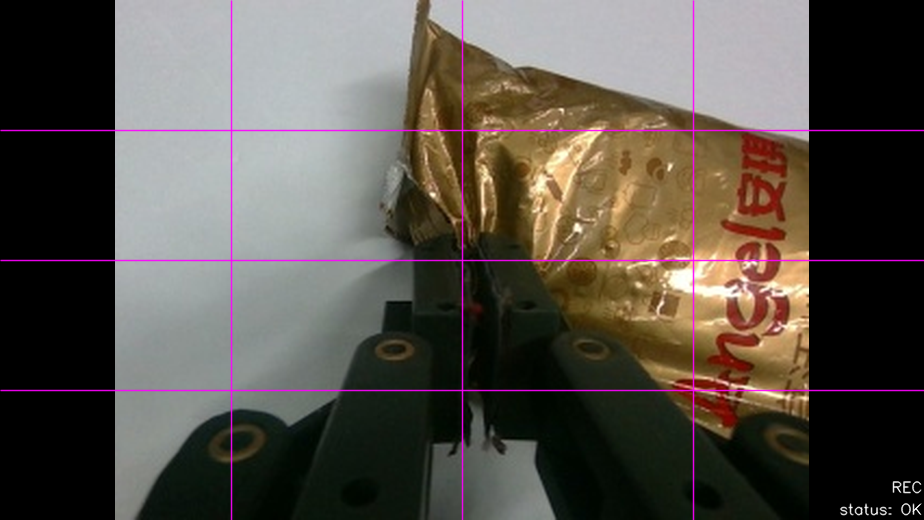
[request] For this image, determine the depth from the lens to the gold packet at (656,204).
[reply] It's 88 mm away.
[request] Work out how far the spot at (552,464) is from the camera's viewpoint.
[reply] Somewhere near 71 mm.
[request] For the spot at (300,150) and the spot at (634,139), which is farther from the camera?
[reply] Looks like the spot at (300,150).
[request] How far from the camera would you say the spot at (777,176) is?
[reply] Approximately 90 mm.
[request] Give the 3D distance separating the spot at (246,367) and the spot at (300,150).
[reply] Estimated: 58 mm.
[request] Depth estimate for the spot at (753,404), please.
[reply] Estimated at 87 mm.
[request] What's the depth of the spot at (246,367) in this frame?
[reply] Close to 95 mm.
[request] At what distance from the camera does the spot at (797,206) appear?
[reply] The depth is 89 mm.
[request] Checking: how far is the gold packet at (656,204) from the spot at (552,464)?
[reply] I get 49 mm.
